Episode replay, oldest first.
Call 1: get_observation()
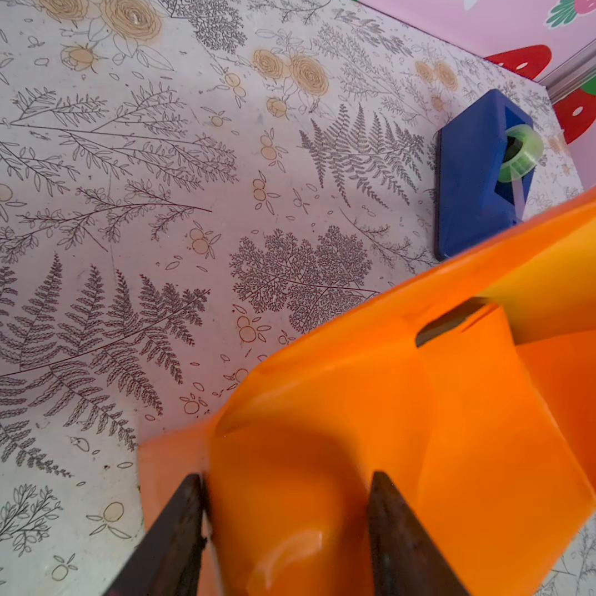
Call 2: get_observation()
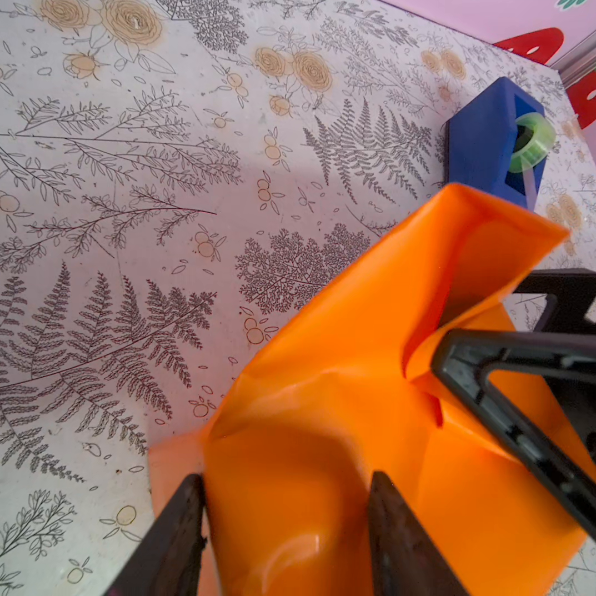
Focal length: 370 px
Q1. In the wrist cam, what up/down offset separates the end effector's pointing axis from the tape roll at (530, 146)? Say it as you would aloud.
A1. Up by four centimetres.

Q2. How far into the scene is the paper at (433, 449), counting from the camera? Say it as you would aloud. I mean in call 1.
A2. Eleven centimetres.

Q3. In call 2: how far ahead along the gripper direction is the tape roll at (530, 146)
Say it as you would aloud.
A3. Twenty-six centimetres.

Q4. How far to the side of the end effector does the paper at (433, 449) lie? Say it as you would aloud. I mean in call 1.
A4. Right by five centimetres.

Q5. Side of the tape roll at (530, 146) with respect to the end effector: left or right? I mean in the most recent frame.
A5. Right.

